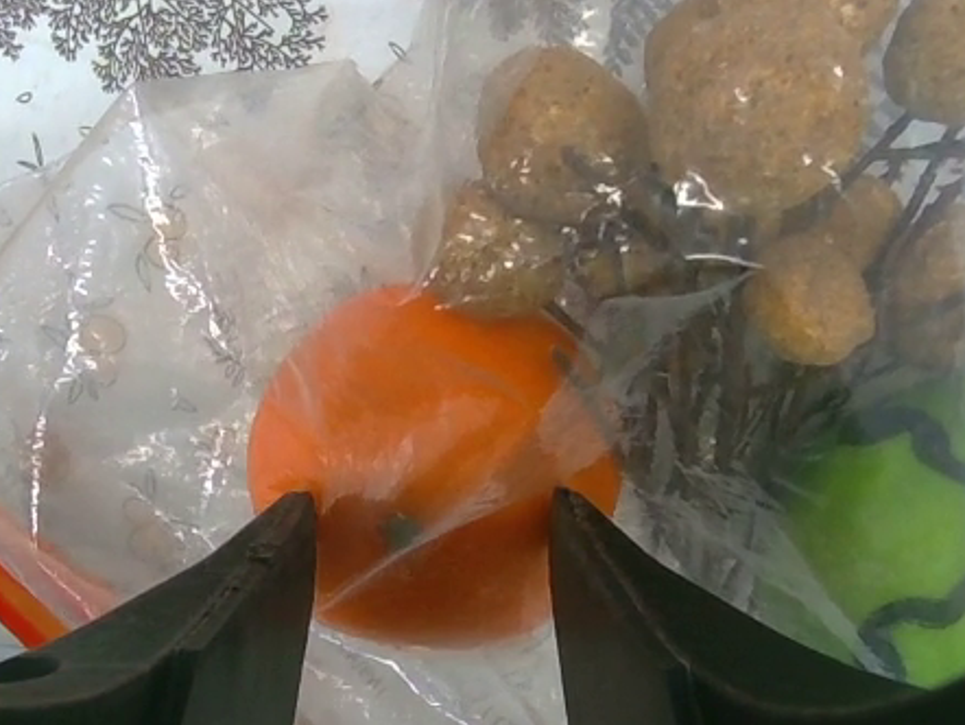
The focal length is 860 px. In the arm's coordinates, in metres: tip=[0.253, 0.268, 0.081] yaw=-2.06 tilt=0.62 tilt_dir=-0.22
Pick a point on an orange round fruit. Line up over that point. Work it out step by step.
Orange round fruit: at (418, 448)
Where the gripper would land: (437, 501)
Error right in the picture ≈ -0.005 m
Error up in the picture ≈ 0.009 m
Picture right, in the arm's axes = (cos(yaw), sin(yaw)) = (cos(-2.06), sin(-2.06)) = (-0.470, -0.883)
Picture up, in the arm's axes = (-sin(yaw), cos(yaw)) = (0.883, -0.470)
Move = error right × picture right + error up × picture up = -0.005 × (-0.470, -0.883) + 0.009 × (0.883, -0.470) = (0.010, 0.000) m
Goal = tip + move = (0.253, 0.268) + (0.010, 0.000) = (0.263, 0.268) m
Length of the move = √(0.010² + 0.000²) = 0.010 m
Lined up before moving (within 0.02 m)? 0.010 < 0.02, so yes
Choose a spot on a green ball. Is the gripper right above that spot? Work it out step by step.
Green ball: at (931, 525)
Where the gripper would land: (437, 501)
Error right in the picture ≈ 0.097 m
Error up in the picture ≈ -0.015 m
Picture right, in the arm's axes = (cos(yaw), sin(yaw)) = (cos(-2.06), sin(-2.06)) = (-0.470, -0.883)
Picture up, in the arm's axes = (-sin(yaw), cos(yaw)) = (0.883, -0.470)
Move = error right × picture right + error up × picture up = 0.097 × (-0.470, -0.883) + (-0.015) × (0.883, -0.470) = (-0.059, -0.079) m
Goal = tip + move = (0.253, 0.268) + (-0.059, -0.079) = (0.194, 0.189) m
Length of the move = √((-0.059)² + (-0.079)²) = 0.099 m
Lined up (within 0.02 m)? 0.099 ≥ 0.02, so no
